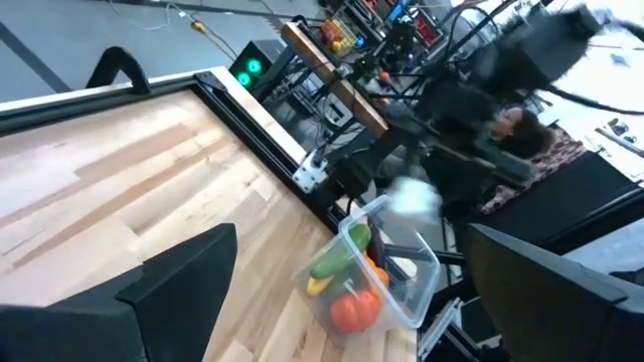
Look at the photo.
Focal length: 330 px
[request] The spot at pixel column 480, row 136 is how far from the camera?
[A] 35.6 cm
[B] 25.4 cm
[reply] [A] 35.6 cm
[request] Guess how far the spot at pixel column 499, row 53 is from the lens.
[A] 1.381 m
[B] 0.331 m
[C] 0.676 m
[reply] [B] 0.331 m
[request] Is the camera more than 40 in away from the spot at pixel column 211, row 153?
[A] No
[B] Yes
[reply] [A] No
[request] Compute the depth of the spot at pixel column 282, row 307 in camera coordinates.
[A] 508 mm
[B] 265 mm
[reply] [A] 508 mm
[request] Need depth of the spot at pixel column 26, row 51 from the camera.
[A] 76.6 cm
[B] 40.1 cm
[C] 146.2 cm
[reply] [C] 146.2 cm
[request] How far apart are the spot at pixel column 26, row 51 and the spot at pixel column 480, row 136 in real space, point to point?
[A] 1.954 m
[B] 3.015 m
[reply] [A] 1.954 m
